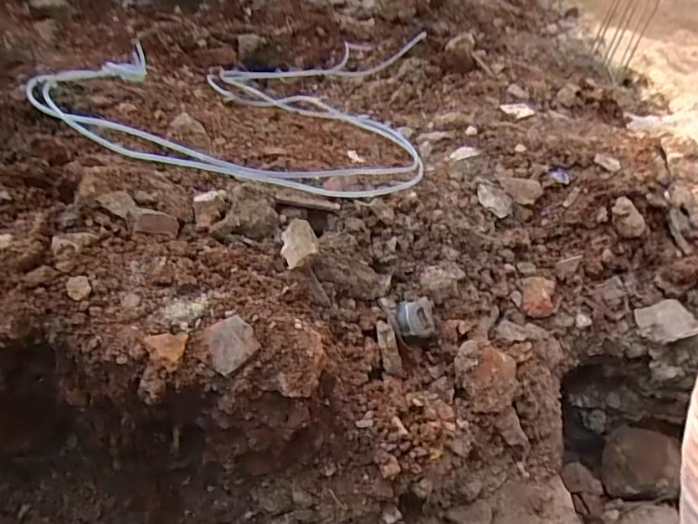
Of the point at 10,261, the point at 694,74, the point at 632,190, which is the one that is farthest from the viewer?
the point at 694,74

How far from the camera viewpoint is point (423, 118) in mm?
1249

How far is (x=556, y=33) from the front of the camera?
8.306ft

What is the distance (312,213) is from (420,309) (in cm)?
22.7

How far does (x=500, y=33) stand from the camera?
2492 millimetres

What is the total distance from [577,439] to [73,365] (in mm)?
970

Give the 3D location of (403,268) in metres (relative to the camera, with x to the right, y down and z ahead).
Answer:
(0.089, 0.010, 0.843)

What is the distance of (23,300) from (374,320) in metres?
0.453

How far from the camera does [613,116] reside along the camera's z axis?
1.397 meters

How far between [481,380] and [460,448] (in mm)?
102

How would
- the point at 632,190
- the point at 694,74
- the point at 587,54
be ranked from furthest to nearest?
the point at 587,54 > the point at 694,74 > the point at 632,190

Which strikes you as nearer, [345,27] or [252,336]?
[252,336]

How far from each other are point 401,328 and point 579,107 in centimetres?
91.3

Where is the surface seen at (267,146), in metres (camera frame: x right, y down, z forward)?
(-0.152, -0.214, 0.963)

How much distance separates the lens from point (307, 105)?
1337 mm

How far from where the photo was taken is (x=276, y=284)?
70.1cm

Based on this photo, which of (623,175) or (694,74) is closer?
(623,175)

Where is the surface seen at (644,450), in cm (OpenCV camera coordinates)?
(57.3, 36.7, 100.8)

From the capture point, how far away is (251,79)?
1625mm

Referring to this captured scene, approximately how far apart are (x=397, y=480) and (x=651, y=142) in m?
0.936

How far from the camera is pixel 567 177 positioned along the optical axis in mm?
1027

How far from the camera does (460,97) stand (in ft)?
4.245

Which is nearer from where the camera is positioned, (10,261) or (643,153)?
(10,261)
